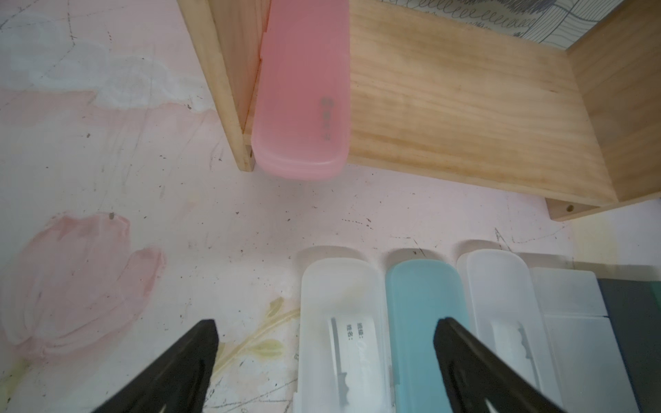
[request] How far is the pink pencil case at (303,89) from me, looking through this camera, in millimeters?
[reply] 188 mm
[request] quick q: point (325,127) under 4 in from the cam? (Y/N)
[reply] N
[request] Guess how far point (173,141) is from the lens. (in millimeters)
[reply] 243 mm
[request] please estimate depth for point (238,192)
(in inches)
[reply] 9.4 in
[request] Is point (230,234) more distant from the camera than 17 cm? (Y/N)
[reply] Y
